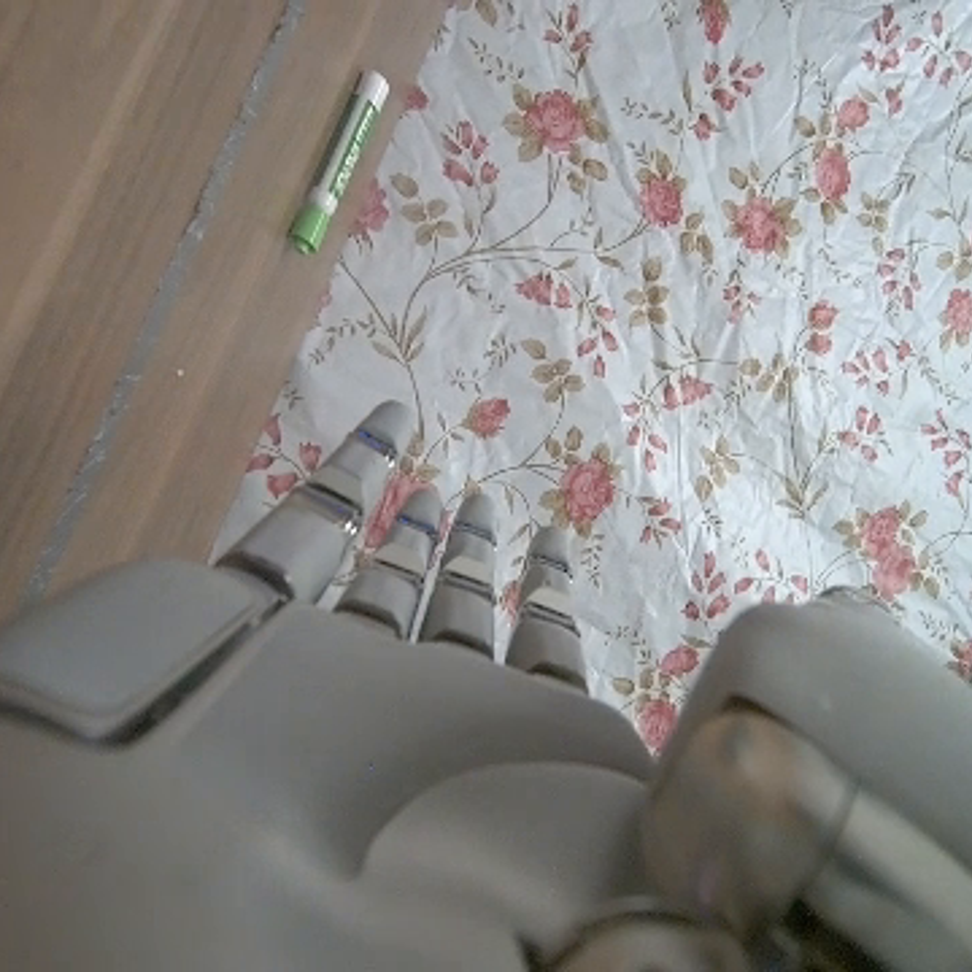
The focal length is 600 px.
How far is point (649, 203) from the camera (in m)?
0.608
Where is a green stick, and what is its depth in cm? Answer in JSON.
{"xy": [338, 163], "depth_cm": 39.9}
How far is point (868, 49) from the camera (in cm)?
65.6
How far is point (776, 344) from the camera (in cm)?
64.3
